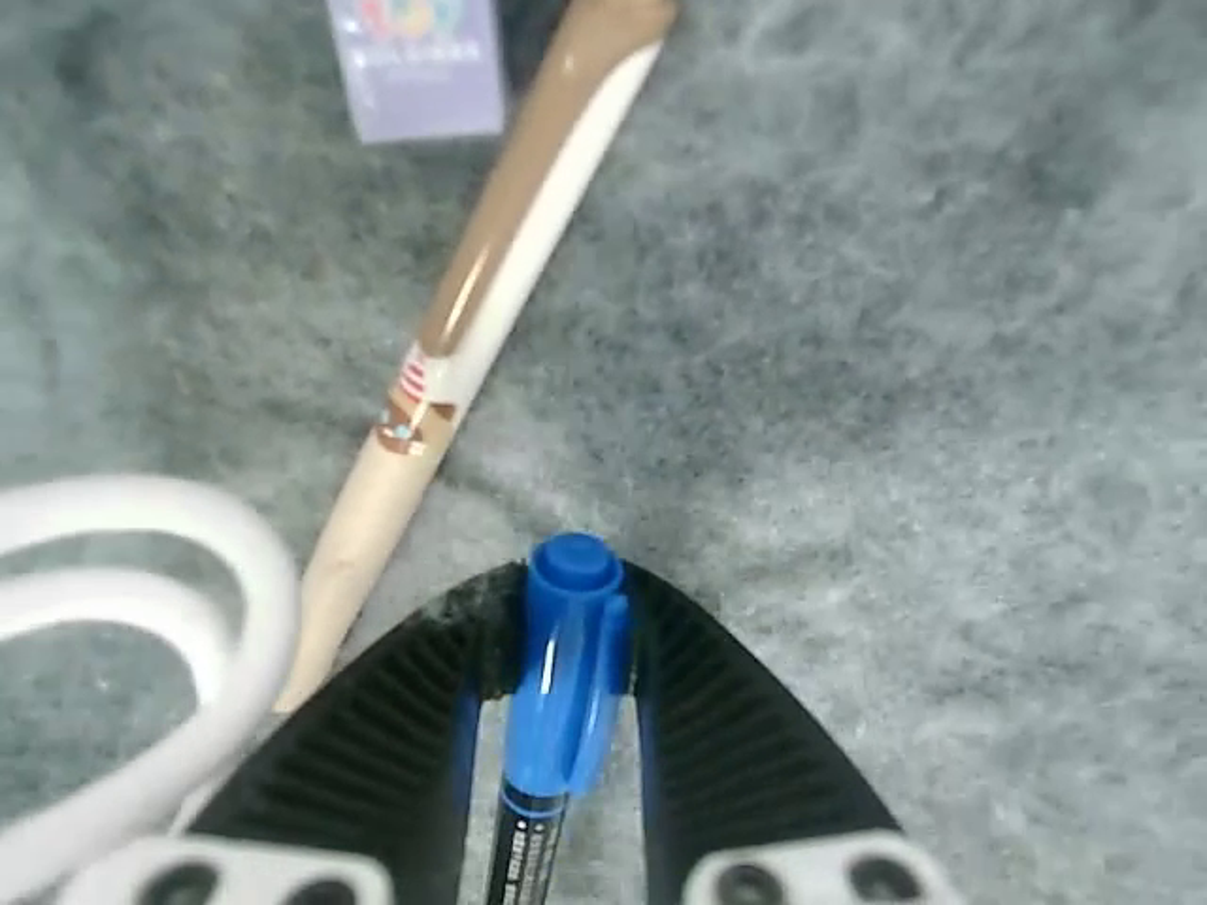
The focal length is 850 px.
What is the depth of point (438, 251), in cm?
11.9
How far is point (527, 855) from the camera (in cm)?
13.5
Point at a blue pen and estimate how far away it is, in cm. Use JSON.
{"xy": [562, 651], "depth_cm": 11.9}
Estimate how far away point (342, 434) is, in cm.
13.3
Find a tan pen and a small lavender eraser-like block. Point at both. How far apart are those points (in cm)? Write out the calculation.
Tan pen: pixel (481, 283), depth ≈ 11.0 cm
Small lavender eraser-like block: pixel (417, 46), depth ≈ 9.1 cm
Offset across the image ≈ 2.2 cm
Depth offset = 11.0 - 9.1 = 1.9 cm
Straight-line distance = √(offset across the image² + depth offset²) = √(2.2² + 1.9²) = 2.9 cm
